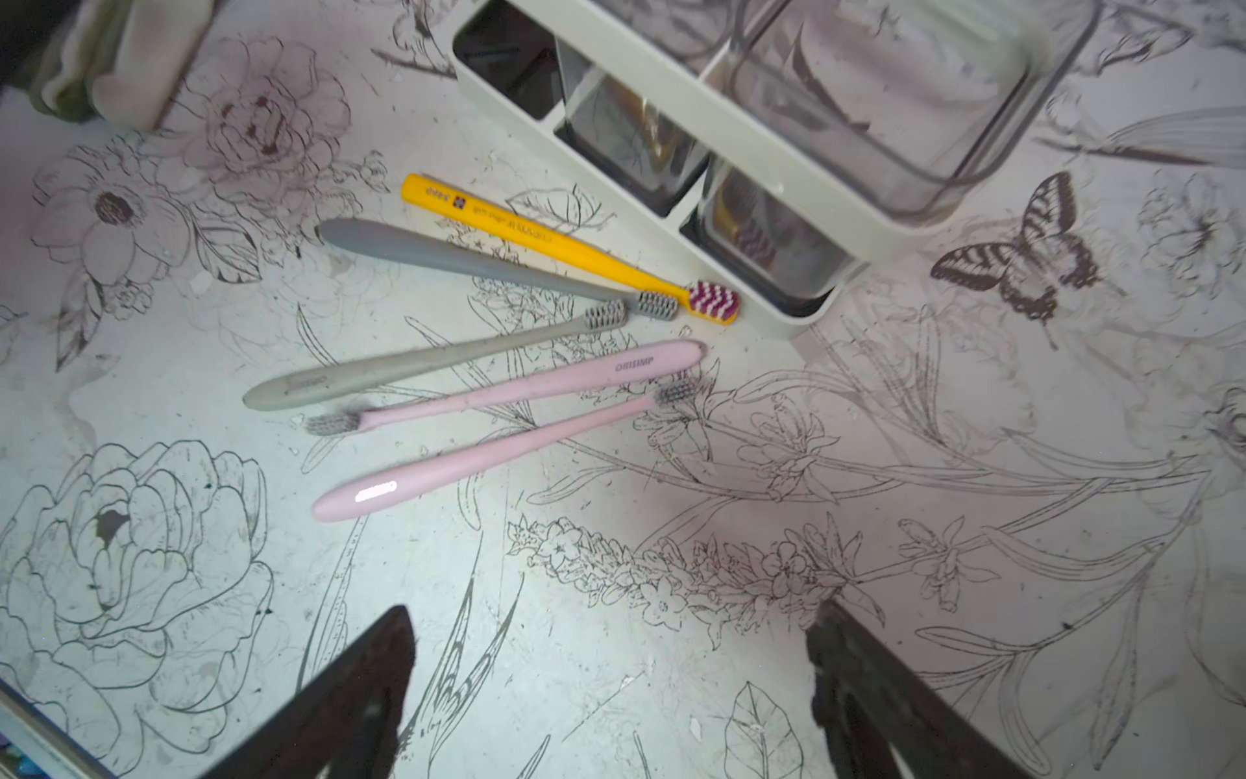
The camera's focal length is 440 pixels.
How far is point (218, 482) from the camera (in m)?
0.208
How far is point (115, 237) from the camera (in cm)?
23.0
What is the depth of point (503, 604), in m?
0.197
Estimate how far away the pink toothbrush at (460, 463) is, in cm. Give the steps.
Real size ≈ 18.9 cm
Endpoints: (312, 513), (695, 386)
Size in pixels = √((695 − 312)² + (513 − 386)²) = 404 px
Depth = focal length × real size / size in pixels = 440 × 18.9 / 404 = 20.6 cm
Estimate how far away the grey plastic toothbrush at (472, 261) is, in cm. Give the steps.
Real size ≈ 19.1 cm
Endpoints: (318, 226), (678, 309)
Size in pixels = √((678 − 318)² + (309 − 226)²) = 369 px
Depth = focal length × real size / size in pixels = 440 × 19.1 / 369 = 22.8 cm
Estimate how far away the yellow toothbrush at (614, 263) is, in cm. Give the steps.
Real size ≈ 17.6 cm
Endpoints: (403, 182), (738, 311)
Size in pixels = √((738 − 403)² + (311 − 182)²) = 359 px
Depth = focal length × real size / size in pixels = 440 × 17.6 / 359 = 21.6 cm
